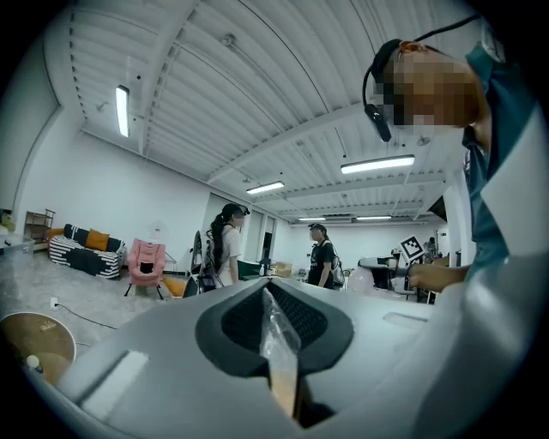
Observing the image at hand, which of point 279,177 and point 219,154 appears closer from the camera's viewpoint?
point 219,154

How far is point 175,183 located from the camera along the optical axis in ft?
9.81

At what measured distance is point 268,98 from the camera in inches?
49.94

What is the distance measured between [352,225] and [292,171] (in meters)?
3.94

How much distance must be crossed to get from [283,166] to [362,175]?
1.79 m

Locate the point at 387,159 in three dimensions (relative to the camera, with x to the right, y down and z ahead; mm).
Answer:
(1709, -894, 1453)

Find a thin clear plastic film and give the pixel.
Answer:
(277, 346)

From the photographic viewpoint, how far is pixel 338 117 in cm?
121.3

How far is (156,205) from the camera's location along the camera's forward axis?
2613mm

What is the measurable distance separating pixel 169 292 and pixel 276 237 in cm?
445.2

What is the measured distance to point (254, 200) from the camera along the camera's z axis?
485.1cm

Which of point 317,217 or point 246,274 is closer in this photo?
point 246,274

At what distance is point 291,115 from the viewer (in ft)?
4.79

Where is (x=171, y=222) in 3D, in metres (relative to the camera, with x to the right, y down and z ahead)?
(-2.634, 0.097, 2.897)

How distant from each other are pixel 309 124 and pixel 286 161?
1079 mm

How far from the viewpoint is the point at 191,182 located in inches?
131.97

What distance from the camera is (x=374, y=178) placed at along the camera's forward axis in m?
2.48

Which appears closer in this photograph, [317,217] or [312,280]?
[312,280]
